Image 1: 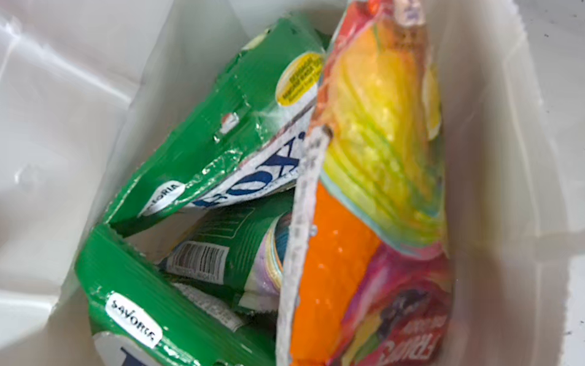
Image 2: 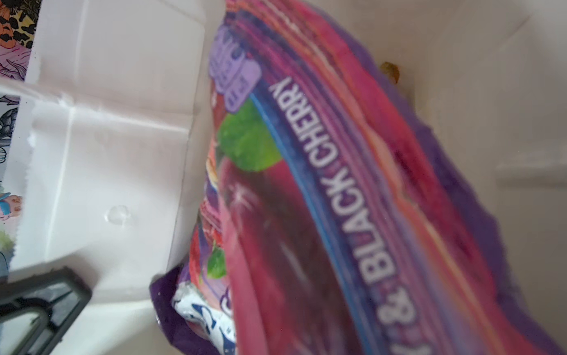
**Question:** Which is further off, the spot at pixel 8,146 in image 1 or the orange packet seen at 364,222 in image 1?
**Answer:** the spot at pixel 8,146 in image 1

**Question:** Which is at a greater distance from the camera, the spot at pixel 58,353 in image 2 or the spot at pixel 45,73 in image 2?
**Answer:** the spot at pixel 58,353 in image 2

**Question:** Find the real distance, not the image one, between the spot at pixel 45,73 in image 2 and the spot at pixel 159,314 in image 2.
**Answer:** about 9.1 cm

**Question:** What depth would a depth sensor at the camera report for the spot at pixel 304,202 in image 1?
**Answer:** about 8.1 cm

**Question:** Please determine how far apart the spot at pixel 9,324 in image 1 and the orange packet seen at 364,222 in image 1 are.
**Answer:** about 13.1 cm

